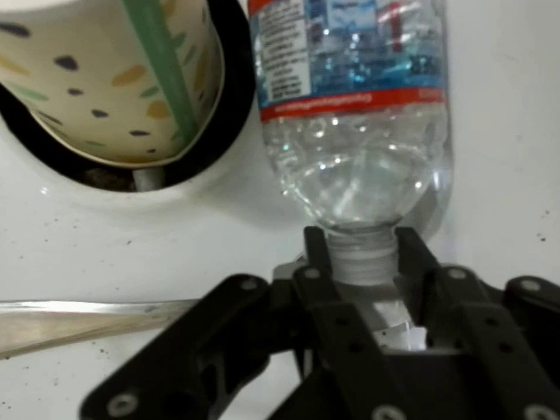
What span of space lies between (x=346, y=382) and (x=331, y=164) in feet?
0.259

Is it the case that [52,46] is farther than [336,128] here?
No

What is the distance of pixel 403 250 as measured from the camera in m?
0.152

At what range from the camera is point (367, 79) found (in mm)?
126

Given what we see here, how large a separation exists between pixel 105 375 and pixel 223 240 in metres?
0.074

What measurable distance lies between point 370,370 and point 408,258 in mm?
75

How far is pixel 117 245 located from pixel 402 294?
11.2cm

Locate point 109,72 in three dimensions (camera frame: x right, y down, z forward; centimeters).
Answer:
(-4.1, -3.3, 10.3)

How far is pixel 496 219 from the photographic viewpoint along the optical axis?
0.177 meters

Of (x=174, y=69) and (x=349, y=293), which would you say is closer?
(x=174, y=69)

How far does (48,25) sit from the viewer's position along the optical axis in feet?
0.268

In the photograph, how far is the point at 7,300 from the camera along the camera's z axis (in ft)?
0.549

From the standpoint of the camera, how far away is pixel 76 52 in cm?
9.2

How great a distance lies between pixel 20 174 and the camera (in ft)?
0.537

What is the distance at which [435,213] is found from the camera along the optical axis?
175 millimetres

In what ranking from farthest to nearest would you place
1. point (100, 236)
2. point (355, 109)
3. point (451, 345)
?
1. point (100, 236)
2. point (355, 109)
3. point (451, 345)

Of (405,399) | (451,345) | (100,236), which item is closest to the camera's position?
(405,399)

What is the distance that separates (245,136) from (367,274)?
0.074 metres

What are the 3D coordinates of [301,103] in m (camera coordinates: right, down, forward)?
(0.007, -0.033, 0.132)

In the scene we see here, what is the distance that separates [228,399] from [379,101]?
0.305ft

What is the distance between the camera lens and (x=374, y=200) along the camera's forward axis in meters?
0.143

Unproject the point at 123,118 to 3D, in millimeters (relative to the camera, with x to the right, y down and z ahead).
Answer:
(-48, -28, 131)

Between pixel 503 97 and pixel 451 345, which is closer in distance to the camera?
pixel 451 345
